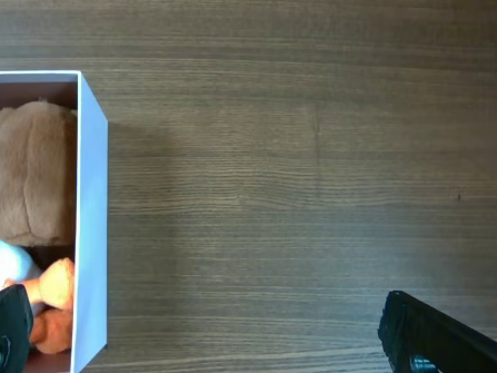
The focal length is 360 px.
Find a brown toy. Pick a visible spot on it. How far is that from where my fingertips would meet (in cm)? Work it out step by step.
Where the fingertips would meet: at (211, 304), depth ≈ 9.5 cm
Brown toy: at (29, 205), depth ≈ 23.7 cm
Ahead = object depth - fingertip depth = 23.7 - 9.5 = 14.2 cm
Right of the fingertips ≈ -12.0 cm
Down from the fingertips ≈ -1.2 cm
Distance = √(ahead² + right² + down²) = √(14.2² + (-12.0)² + (-1.2)²) = 18.6 cm
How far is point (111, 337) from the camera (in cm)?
28.7
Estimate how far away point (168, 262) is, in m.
0.304
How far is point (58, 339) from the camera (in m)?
0.232
